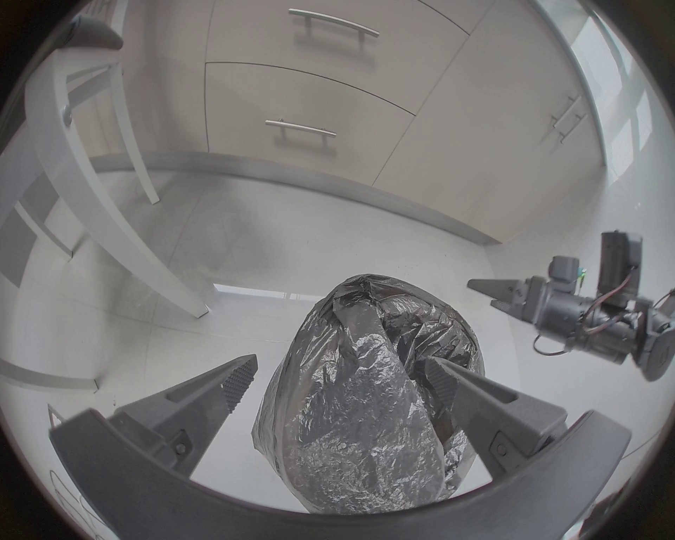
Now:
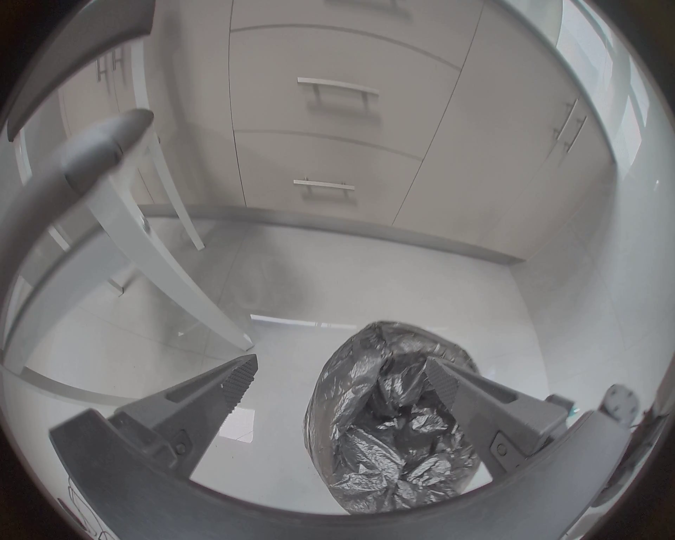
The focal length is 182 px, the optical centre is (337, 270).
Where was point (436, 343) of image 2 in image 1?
[431, 306]
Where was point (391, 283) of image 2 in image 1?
[367, 249]
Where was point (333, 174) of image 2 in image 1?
[313, 117]
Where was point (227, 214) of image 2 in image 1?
[188, 165]
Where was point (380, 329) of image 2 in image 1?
[367, 285]
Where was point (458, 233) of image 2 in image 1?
[439, 204]
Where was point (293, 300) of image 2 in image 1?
[256, 261]
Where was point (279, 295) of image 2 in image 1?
[241, 255]
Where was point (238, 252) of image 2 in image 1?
[196, 206]
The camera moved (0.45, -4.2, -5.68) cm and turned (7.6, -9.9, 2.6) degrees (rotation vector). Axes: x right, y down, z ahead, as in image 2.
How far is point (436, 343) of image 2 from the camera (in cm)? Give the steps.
Match in image 1: (431, 306)
Lens distortion: too large to triangulate
Estimated depth ~ 21.9 cm
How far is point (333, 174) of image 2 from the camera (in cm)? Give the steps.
Match in image 1: (313, 117)
Lens distortion: too large to triangulate
Estimated depth ~ 42.4 cm
